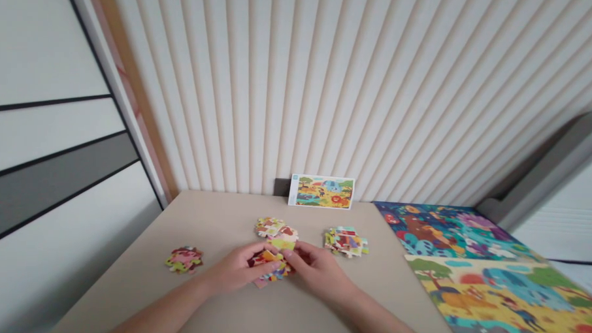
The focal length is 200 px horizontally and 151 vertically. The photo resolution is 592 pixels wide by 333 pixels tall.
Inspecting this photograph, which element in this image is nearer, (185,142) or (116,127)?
(116,127)

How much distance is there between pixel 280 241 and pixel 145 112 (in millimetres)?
481

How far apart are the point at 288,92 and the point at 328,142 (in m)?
0.180

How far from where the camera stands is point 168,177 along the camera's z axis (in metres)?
0.558

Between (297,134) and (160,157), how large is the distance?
1.243ft

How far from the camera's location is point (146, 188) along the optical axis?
53.4cm

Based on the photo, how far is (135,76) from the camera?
0.399 meters

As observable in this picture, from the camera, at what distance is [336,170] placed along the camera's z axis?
22.46 inches

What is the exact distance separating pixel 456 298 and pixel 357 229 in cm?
21.5

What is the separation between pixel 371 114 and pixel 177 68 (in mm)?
423

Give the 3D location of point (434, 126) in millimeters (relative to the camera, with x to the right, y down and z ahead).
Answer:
(309, -120, 505)

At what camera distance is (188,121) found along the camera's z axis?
0.467m

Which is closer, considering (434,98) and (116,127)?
(116,127)

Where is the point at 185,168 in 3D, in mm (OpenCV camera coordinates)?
(-315, 8, 546)

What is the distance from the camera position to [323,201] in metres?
0.579

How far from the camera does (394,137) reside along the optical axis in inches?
20.47

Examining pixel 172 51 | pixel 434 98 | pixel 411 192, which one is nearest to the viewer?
pixel 172 51

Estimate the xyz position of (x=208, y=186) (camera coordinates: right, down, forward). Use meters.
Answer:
(-0.267, 0.082, 0.589)

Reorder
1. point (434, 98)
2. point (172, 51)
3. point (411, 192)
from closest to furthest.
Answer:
point (172, 51) < point (434, 98) < point (411, 192)

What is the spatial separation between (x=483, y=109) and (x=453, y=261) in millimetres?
432

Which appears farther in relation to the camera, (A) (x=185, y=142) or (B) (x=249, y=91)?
(A) (x=185, y=142)

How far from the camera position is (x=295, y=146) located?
52.0 centimetres

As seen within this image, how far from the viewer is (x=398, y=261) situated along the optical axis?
1.424 feet
